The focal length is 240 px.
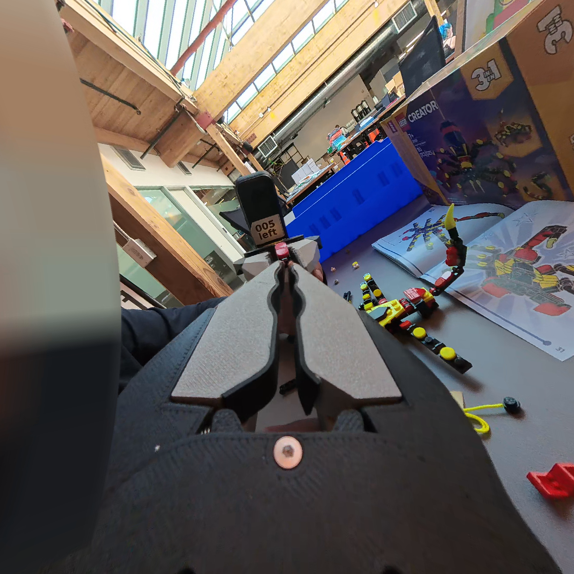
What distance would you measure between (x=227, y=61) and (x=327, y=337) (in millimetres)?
6268

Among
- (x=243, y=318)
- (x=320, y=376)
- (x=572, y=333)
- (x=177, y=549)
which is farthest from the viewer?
(x=572, y=333)

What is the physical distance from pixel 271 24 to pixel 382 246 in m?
6.019

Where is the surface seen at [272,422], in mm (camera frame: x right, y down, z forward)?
(-14, 130, 230)

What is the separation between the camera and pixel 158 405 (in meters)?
0.062

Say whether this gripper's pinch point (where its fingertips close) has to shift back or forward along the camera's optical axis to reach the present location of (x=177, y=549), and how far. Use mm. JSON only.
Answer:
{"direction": "back", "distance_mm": 115}

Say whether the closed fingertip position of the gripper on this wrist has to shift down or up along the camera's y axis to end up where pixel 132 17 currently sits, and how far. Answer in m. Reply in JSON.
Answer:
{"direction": "up", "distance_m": 3.776}

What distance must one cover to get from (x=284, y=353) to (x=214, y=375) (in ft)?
0.826

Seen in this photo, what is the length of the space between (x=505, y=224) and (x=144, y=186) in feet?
15.790

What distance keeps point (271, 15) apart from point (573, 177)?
20.262ft

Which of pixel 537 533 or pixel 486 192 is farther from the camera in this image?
pixel 486 192

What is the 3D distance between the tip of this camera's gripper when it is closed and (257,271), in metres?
0.036

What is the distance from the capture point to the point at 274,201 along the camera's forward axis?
0.932 ft

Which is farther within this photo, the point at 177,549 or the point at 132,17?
the point at 132,17

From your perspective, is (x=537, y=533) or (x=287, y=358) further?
(x=287, y=358)

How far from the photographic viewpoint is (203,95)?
188.17 inches

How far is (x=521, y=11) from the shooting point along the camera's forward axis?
0.155 metres

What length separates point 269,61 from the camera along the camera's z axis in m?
4.523

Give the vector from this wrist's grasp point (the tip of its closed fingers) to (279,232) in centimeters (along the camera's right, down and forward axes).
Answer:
(-0.9, -5.5, 15.0)

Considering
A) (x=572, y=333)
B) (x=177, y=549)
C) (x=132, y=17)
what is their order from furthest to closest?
1. (x=132, y=17)
2. (x=572, y=333)
3. (x=177, y=549)

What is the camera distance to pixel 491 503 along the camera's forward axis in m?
0.046

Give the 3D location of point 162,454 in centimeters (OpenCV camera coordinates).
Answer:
(-2.6, 3.4, 4.9)

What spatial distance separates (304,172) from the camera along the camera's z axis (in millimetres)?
3771

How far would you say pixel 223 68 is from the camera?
4588mm

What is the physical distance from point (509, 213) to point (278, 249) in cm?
22.7

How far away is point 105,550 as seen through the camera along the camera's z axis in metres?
0.038

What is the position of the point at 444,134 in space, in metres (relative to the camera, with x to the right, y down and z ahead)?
(0.153, -0.147, 0.233)
